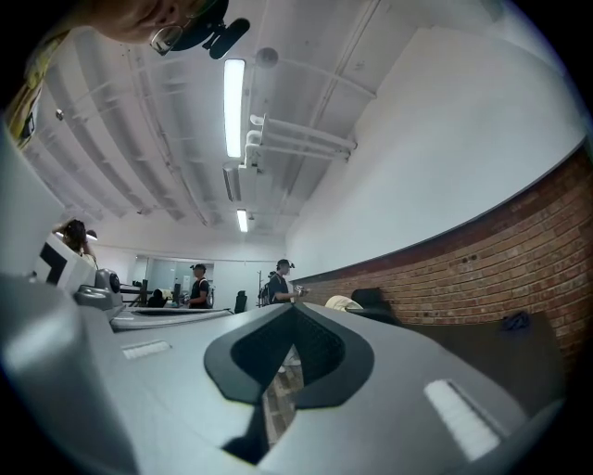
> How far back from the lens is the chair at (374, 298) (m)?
1.301 m.
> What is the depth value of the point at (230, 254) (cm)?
458.2 cm.
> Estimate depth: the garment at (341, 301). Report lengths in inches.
16.5 in.
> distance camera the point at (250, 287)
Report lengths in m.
4.347 m.
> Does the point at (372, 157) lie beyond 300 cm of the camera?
No.
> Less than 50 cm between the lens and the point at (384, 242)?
No.
